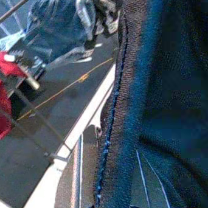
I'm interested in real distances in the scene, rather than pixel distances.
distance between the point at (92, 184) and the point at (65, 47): 112.1 centimetres
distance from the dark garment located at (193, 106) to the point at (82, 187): 6.8 centimetres
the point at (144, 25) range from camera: 7.7 centimetres
